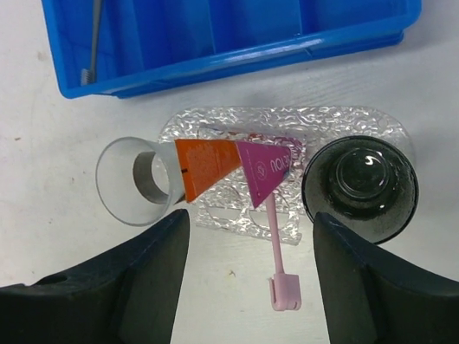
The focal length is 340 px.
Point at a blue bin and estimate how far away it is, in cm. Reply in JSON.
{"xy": [180, 27], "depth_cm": 38.7}
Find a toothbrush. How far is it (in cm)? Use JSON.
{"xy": [87, 74], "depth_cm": 36.7}
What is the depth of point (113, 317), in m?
0.07
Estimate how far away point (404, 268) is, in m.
0.08
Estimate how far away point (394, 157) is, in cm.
24.4
